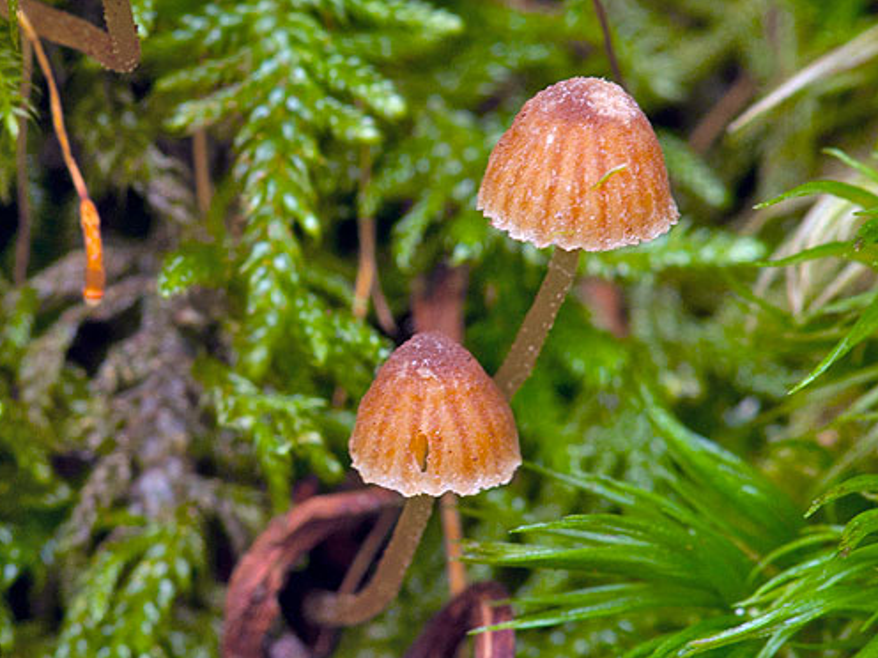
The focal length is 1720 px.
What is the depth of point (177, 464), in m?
0.083
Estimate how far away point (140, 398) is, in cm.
8.4
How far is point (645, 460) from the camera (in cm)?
8.4
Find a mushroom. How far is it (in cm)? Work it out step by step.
Location: (574, 191)
Edges: (507, 397), (609, 82)
Apparent span = sqrt((609 - 507)**2 + (397 - 82)**2) = 331 px
Physical span ~ 1.3 cm
Depth = focal length * physical span / apparent span = 1720 * 1.3 / 331 = 6.8 cm
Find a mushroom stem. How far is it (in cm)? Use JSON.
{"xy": [537, 322], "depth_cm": 7.1}
